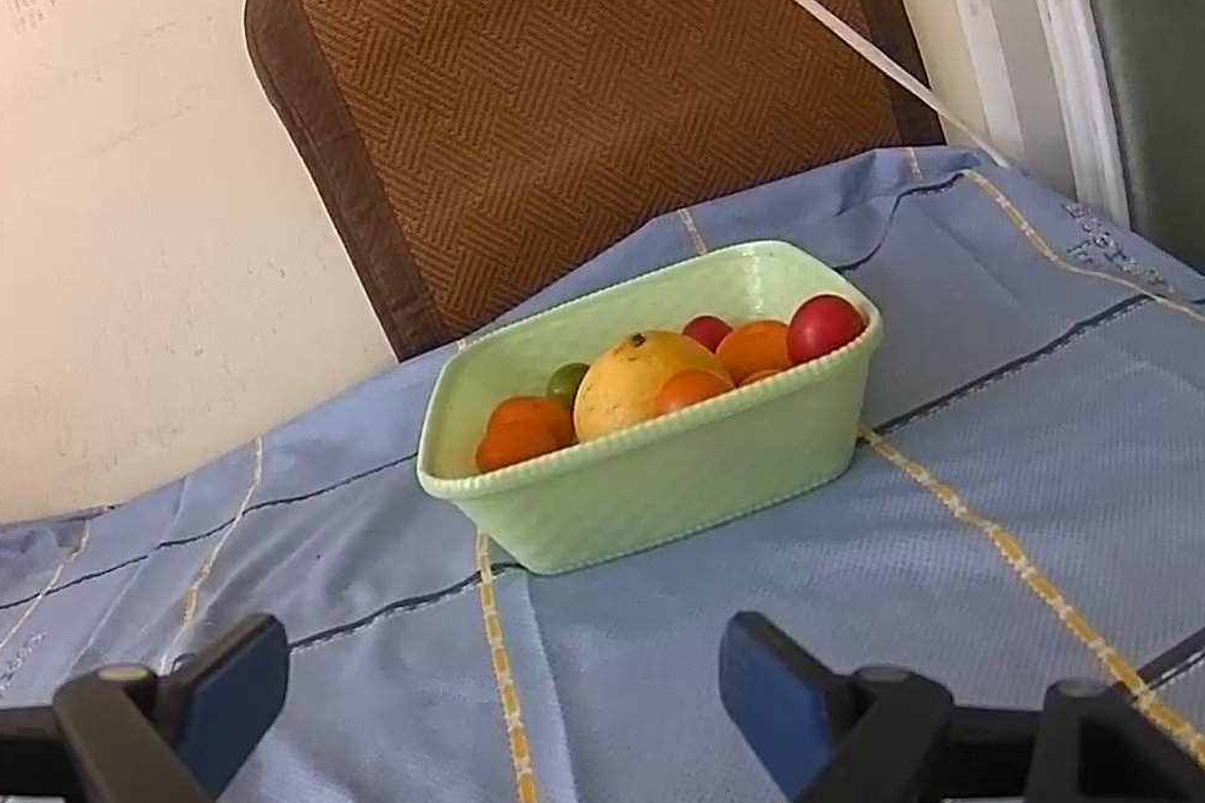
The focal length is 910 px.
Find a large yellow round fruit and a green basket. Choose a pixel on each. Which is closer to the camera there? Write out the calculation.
Large yellow round fruit: at (618, 388), depth ≈ 32.4 cm
Green basket: at (747, 449), depth ≈ 29.2 cm
Comparison: 29.2 < 32.4
Closer: green basket
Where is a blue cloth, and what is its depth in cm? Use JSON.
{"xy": [1113, 459], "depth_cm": 24.6}
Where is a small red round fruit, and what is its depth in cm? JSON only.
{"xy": [827, 322], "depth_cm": 28.9}
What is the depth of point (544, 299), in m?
0.546
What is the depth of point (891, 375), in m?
0.350
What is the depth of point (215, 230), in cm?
54.6
